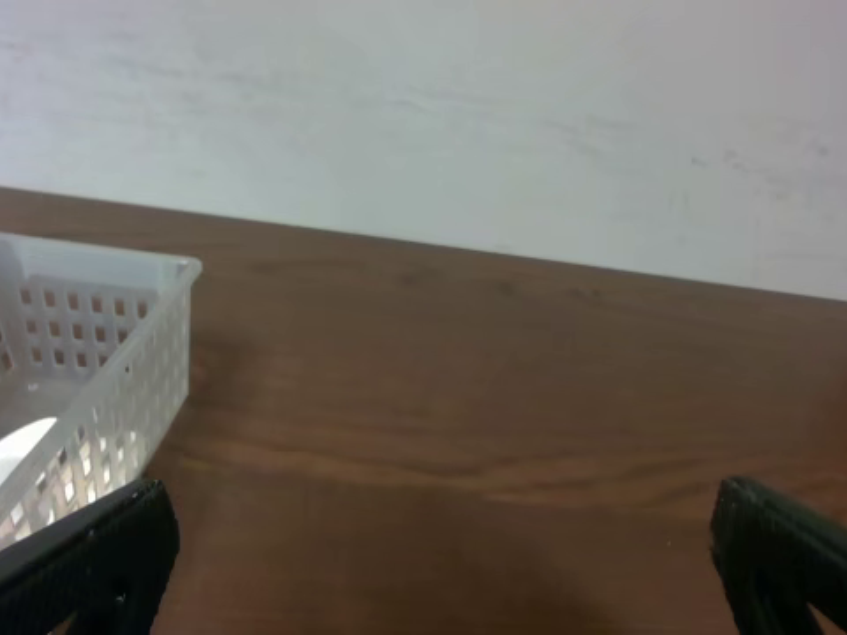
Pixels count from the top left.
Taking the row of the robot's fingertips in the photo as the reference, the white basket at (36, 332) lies above it.
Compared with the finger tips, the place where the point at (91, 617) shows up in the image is lower.
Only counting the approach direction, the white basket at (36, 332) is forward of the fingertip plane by 232 millimetres.
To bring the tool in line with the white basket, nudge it left.
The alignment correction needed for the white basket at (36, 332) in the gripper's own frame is 239 millimetres left and 80 millimetres down.
